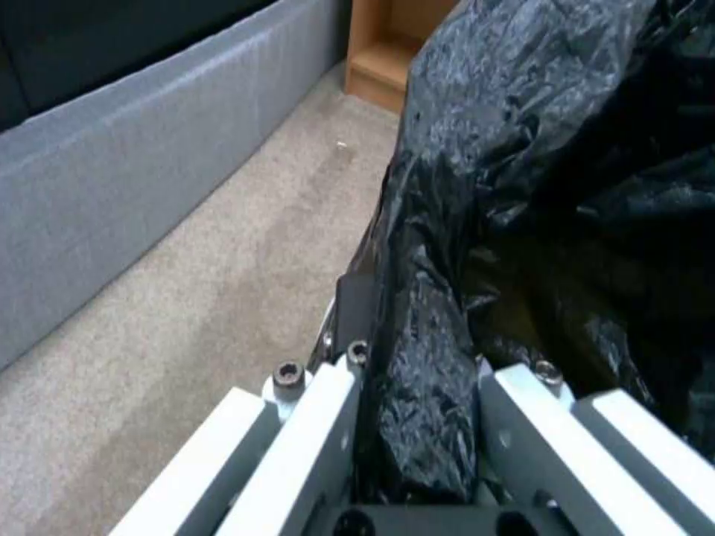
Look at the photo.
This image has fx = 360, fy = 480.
Which is the more faraway one, the spot at <17, 77> or the spot at <131, 56>? Answer in JSON.
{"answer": "spot at <131, 56>"}

Tell me the distance from the viewpoint to the spot at <104, 461>. Measure in m. Answer in JSON.
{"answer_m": 0.382}

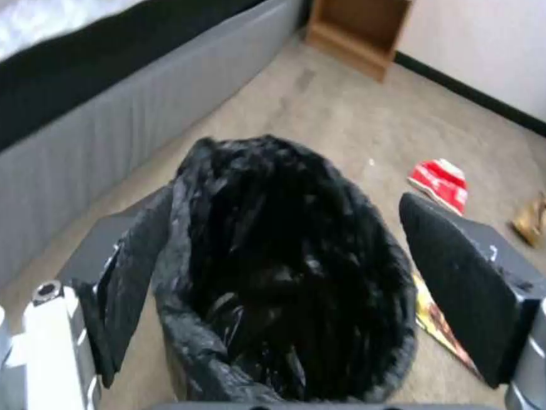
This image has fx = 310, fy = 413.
Which is the more faraway one, the spot at <366, 274> or the spot at <331, 113>? Answer in JSON.
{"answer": "spot at <331, 113>"}

Tell me the distance from the viewpoint to the spot at <500, 66>. Measure in m. Answer in JSON.
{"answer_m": 1.512}

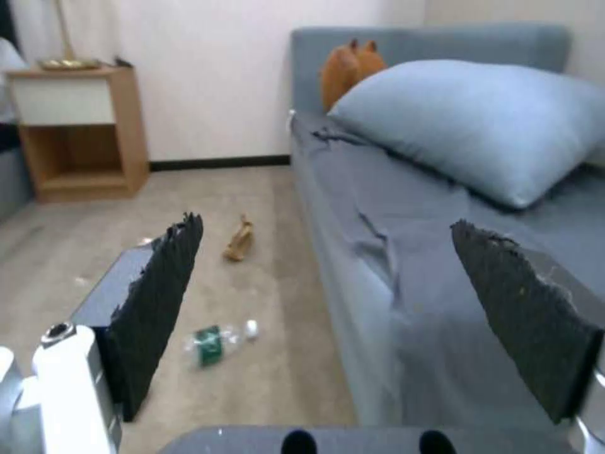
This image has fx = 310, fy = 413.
Which is the more faraway one, the spot at <264, 91> or the spot at <24, 351>? Answer in JSON.
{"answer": "spot at <264, 91>"}

Tell me the distance from the viewpoint to the spot at <184, 186>. Measure in m. Answer in JSON.
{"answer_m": 1.618}

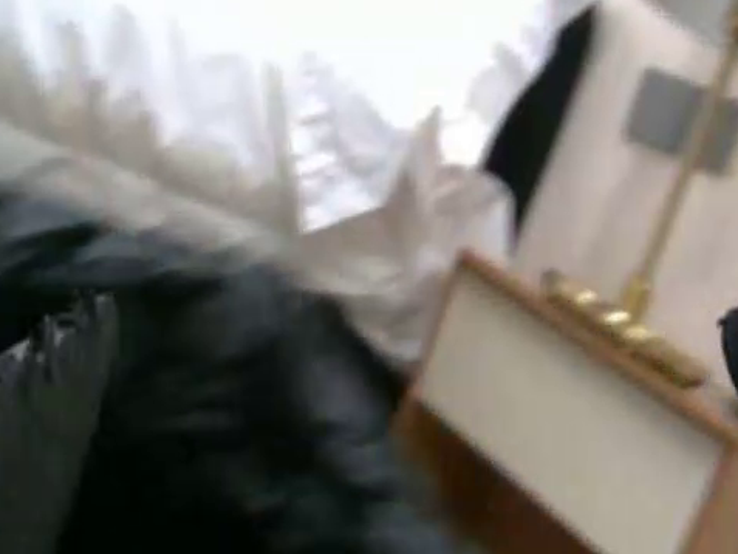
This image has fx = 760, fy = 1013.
Which is the more faraway one, the spot at <662, 458> or the spot at <25, 126>? Answer in JSON.
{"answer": "spot at <662, 458>"}

Tell me the distance from the viewpoint to the spot at <601, 200>. Measure in m. Answer in JSON.
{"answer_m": 1.278}

